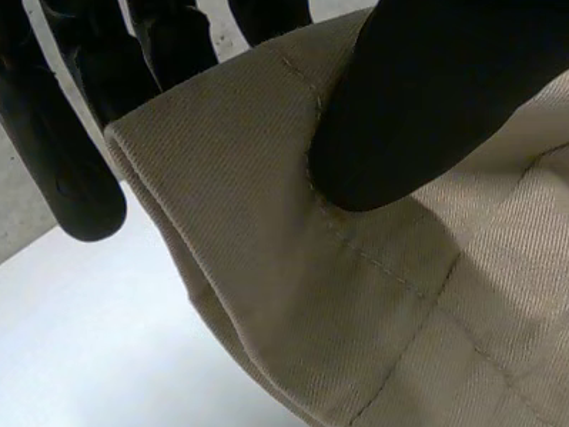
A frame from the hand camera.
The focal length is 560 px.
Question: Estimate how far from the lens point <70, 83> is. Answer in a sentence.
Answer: The distance between the lens and point <70, 83> is 23.4 in.

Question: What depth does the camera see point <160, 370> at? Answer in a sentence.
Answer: The distance between the lens and point <160, 370> is 12.2 in.

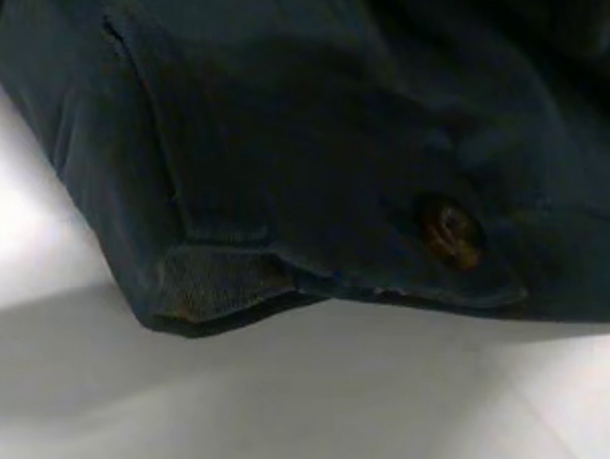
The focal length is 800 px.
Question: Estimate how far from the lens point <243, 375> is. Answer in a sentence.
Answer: The distance between the lens and point <243, 375> is 6.0 in.

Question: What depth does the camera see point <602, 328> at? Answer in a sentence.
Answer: The distance between the lens and point <602, 328> is 7.9 in.

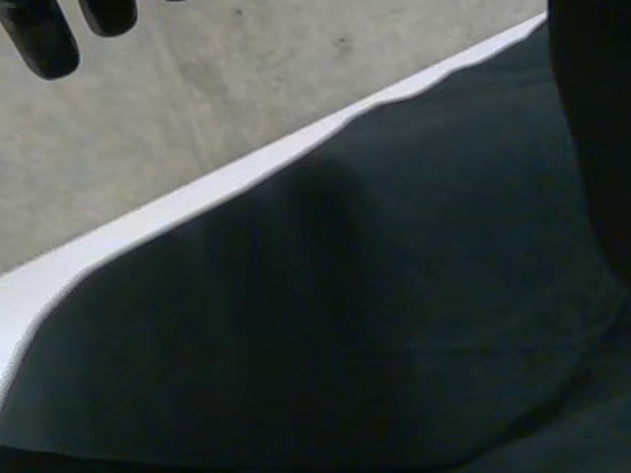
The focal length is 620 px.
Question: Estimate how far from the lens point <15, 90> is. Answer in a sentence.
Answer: The distance between the lens and point <15, 90> is 23.7 in.

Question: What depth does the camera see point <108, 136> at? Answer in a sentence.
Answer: The distance between the lens and point <108, 136> is 25.7 in.

